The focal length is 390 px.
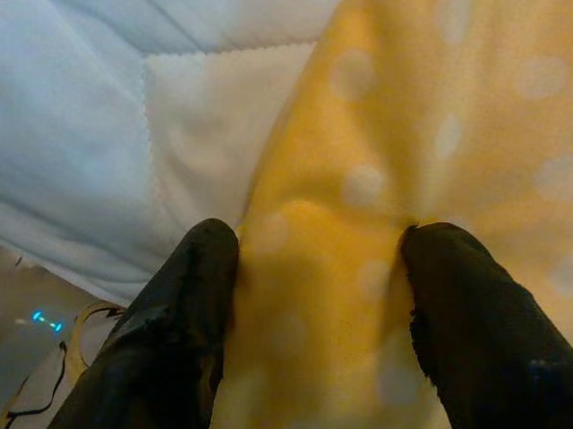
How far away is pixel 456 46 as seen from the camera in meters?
0.08

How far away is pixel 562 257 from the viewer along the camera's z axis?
96 mm

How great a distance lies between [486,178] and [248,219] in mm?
60

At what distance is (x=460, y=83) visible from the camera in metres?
0.09

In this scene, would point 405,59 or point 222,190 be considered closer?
point 405,59

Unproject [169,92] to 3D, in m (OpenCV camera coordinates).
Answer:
(-0.032, -0.033, 0.105)

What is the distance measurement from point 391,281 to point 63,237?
0.354 ft

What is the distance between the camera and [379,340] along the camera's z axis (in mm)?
93

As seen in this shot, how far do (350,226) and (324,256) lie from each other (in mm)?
10

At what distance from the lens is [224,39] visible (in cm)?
9.8

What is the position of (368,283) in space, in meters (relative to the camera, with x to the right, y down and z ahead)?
(0.020, 0.017, 0.095)

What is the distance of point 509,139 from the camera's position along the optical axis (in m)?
0.09

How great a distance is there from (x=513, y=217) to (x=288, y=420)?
74mm

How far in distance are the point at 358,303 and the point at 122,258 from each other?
87 mm

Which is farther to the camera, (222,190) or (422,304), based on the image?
(222,190)

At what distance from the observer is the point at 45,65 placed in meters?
0.10

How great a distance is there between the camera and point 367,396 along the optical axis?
0.299 feet

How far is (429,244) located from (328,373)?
3.7 centimetres

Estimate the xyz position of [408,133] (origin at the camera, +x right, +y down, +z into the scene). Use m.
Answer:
(0.028, -0.019, 0.088)

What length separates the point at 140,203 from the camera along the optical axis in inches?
4.58
